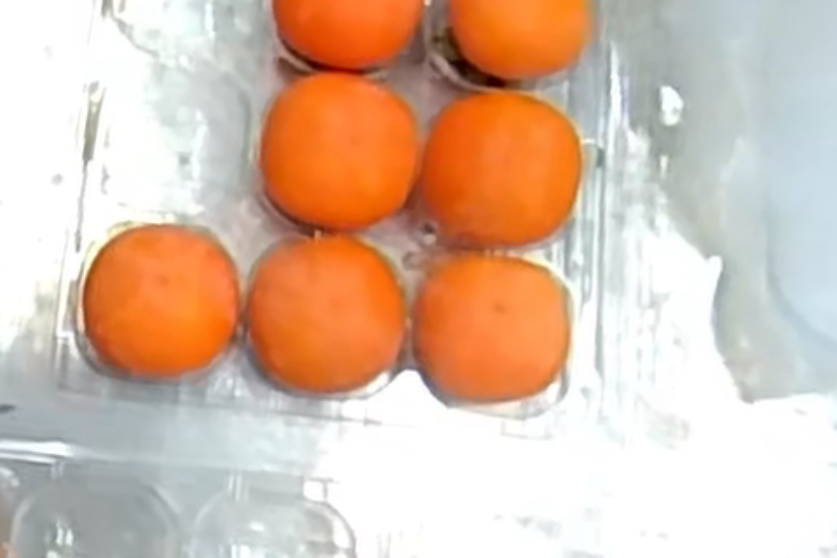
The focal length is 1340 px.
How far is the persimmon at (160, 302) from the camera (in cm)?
43.3
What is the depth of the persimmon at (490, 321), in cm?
42.6
